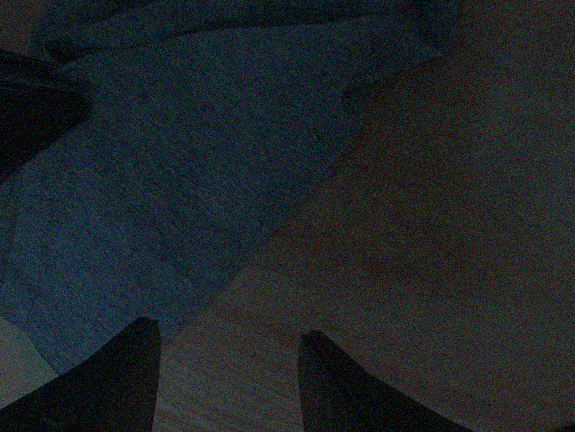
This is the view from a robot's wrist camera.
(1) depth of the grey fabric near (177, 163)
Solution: 6.3 inches
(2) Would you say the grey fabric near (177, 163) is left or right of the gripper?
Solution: left
